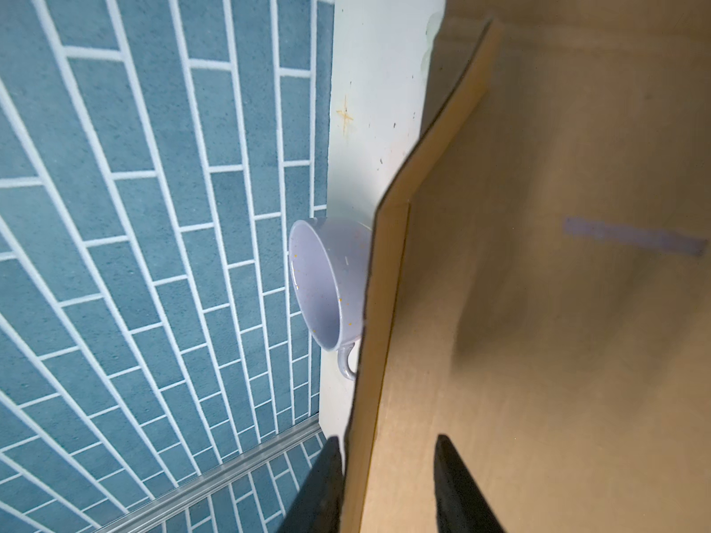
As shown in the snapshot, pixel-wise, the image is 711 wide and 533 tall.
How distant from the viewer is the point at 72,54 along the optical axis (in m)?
0.27

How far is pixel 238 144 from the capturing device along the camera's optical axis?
1.166 ft

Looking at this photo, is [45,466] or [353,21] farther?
[45,466]

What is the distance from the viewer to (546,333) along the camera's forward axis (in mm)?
113

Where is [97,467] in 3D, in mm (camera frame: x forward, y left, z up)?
(504, 402, -296)

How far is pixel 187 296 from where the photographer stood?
1.391ft

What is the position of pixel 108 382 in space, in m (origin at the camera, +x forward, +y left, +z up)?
(0.433, 0.327, -0.147)

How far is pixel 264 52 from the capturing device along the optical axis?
32.1 cm

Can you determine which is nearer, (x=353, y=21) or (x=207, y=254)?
(x=353, y=21)

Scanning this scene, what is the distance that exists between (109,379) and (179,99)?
0.35 metres

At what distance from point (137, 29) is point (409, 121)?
23.4cm

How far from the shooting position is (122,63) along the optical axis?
0.28 m

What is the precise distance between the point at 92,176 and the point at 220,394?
1.269 ft

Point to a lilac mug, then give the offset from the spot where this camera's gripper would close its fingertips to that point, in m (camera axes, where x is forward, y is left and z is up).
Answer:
[324,286], offset (0.252, 0.041, 0.032)

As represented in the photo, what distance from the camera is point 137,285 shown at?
0.38 metres

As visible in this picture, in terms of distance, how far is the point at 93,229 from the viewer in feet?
1.09

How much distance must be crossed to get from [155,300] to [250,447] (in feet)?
1.53

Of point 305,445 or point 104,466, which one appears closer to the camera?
point 104,466
